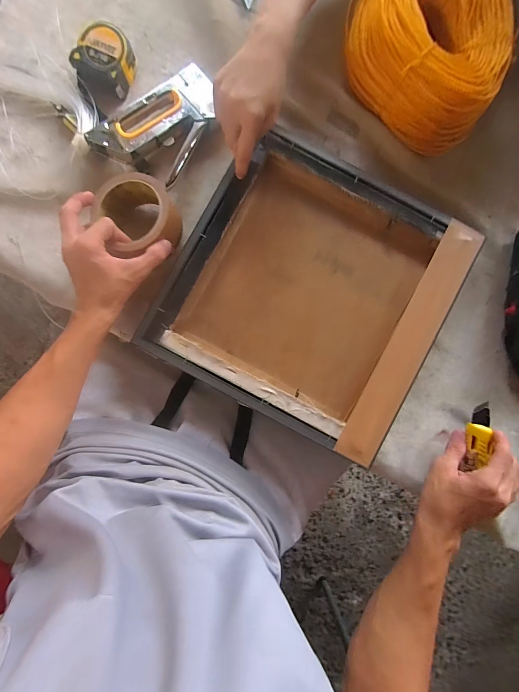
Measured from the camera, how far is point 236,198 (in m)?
0.402

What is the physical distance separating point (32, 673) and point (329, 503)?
1.149m

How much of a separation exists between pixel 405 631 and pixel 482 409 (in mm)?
268

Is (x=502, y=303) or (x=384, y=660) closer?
(x=384, y=660)

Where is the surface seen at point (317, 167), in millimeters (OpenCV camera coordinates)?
(74, -231, 408)

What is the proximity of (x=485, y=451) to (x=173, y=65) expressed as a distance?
658 mm

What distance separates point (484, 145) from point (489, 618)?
1611 mm

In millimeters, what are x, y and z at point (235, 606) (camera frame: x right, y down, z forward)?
(-19, 199, 231)

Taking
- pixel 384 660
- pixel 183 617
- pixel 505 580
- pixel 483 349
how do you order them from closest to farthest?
pixel 183 617
pixel 384 660
pixel 483 349
pixel 505 580

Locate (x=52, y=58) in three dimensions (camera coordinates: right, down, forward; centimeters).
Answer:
(-28.0, -38.6, 41.4)

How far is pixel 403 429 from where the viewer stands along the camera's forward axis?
418 millimetres

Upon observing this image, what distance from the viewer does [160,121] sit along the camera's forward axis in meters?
0.399

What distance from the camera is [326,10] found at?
44.8cm

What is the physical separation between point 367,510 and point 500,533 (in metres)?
0.832

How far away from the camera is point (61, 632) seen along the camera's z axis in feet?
0.507

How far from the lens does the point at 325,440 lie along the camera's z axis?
1.261 ft

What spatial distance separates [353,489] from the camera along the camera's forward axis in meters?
1.146

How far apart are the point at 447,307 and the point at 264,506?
0.358 m

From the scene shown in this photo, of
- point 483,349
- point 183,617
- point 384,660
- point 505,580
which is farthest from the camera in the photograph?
point 505,580

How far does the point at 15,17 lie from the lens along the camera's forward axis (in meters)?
0.421

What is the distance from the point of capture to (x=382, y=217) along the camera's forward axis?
0.413 m

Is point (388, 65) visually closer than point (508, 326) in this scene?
Yes

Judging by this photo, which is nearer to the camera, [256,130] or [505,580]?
[256,130]
